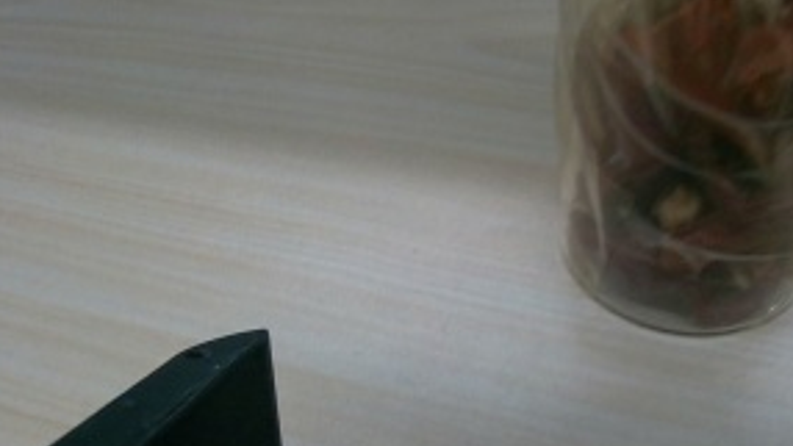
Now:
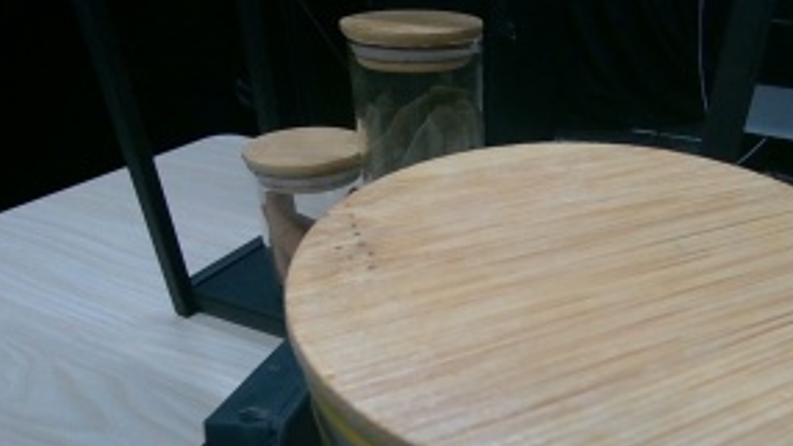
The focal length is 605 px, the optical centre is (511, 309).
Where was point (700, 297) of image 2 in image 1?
out of view
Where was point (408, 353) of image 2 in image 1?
out of view
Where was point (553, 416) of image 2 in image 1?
out of view
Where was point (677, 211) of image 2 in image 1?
out of view
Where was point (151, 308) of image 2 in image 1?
out of view
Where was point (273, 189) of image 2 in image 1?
out of view
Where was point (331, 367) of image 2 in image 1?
moved
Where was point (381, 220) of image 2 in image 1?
out of view
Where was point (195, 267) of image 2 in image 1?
out of view
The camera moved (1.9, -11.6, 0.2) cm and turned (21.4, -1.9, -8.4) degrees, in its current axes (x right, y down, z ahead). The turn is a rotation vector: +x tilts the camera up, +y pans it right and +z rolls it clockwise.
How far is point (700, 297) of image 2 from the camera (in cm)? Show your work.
Match in image 1: out of view, so can't triangulate
Depth: about 6.6 cm
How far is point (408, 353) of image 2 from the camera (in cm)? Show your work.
Match in image 1: out of view, so can't triangulate
Depth: about 5.8 cm
